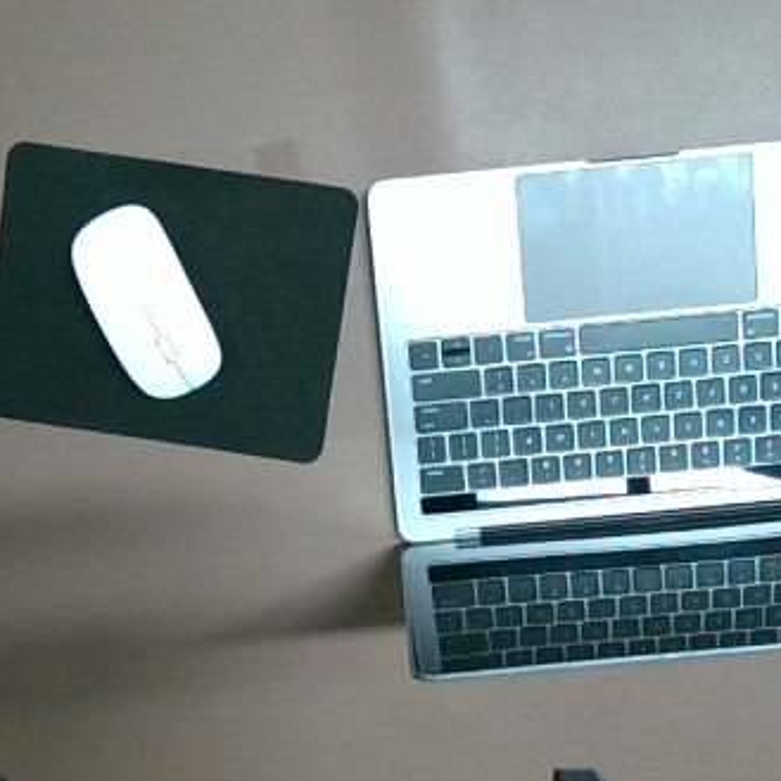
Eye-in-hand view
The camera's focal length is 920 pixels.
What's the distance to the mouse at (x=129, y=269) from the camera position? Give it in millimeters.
Approximately 517 mm.

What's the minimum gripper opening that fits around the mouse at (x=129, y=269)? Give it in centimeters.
That'd be about 5.6 cm.

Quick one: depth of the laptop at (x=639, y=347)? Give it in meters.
Depth: 0.531 m.

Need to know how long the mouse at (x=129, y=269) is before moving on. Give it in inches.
It measures roughly 4.4 in.

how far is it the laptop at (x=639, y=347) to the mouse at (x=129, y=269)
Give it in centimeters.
29.5 cm

